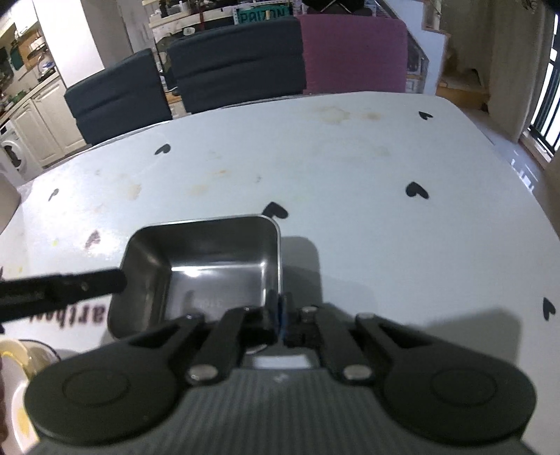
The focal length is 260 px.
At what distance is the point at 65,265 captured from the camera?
0.268 meters

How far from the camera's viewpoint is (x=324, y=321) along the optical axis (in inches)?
3.45

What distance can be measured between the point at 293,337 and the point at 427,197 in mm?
257

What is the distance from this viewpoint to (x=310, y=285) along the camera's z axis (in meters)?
0.227

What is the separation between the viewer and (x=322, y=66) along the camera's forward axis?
1364 mm

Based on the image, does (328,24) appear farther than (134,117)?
Yes

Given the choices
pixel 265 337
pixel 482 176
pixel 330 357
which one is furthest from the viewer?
pixel 482 176

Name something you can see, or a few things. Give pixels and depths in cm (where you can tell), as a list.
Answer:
- cream dish [14,354]
- pink chair [354,53]: 129.3 cm

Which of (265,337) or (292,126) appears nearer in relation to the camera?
(265,337)

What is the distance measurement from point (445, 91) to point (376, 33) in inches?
39.39

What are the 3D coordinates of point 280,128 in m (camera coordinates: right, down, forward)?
(-0.001, -0.165, 0.366)

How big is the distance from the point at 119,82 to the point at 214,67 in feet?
1.038

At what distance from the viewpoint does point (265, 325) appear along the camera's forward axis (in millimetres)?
97

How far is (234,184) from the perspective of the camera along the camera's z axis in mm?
308

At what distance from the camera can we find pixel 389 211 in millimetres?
263

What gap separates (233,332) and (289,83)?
2.612 ft

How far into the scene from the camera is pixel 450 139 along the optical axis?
32.8 centimetres

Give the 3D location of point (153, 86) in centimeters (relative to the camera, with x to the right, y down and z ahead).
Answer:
(-39.4, -46.8, 63.1)
